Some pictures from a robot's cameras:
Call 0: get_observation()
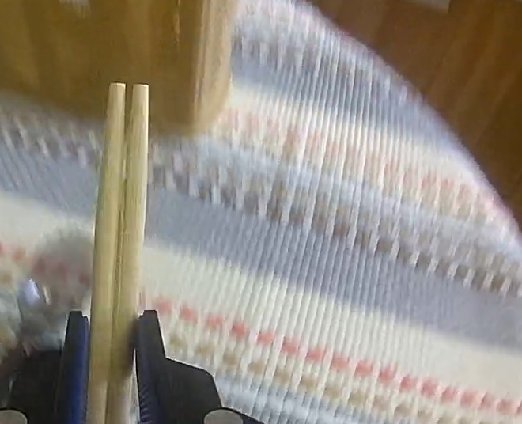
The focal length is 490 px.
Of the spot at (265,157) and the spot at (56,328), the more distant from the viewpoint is the spot at (265,157).
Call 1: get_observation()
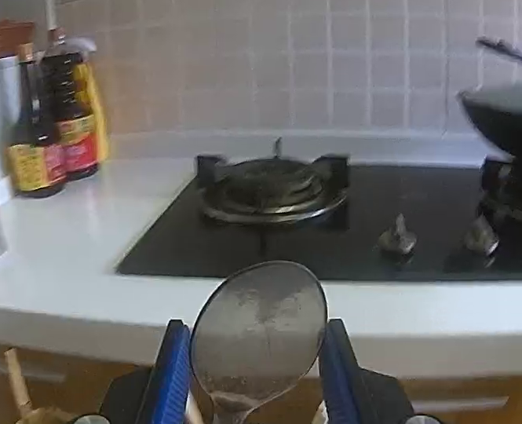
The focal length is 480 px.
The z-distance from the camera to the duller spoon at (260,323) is 12.3 cm.
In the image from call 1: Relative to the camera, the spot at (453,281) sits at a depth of 46.9 cm.
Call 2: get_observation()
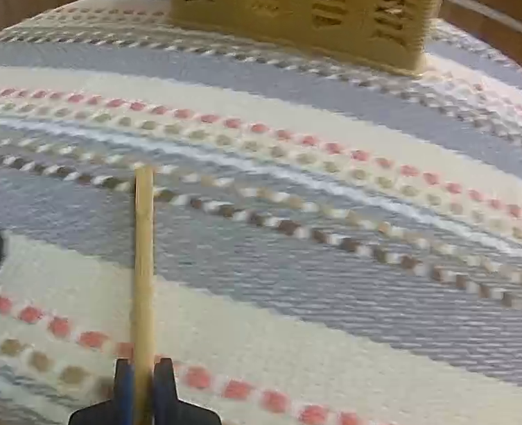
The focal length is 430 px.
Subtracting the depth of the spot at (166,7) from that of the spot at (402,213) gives -12.5 cm.
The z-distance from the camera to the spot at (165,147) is 19.5 cm.
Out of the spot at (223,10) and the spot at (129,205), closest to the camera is the spot at (129,205).
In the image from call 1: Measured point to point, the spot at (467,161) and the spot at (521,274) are 45.3 cm apart.
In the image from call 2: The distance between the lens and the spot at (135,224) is 16.3 cm.
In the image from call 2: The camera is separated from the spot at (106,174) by 18.0 cm.
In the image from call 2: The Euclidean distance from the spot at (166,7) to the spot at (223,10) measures 6.8 cm.
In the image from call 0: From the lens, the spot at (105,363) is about 11.3 cm away.
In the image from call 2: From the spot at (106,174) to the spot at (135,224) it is 3.4 cm.
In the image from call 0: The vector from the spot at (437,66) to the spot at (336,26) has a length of 12.4 cm.
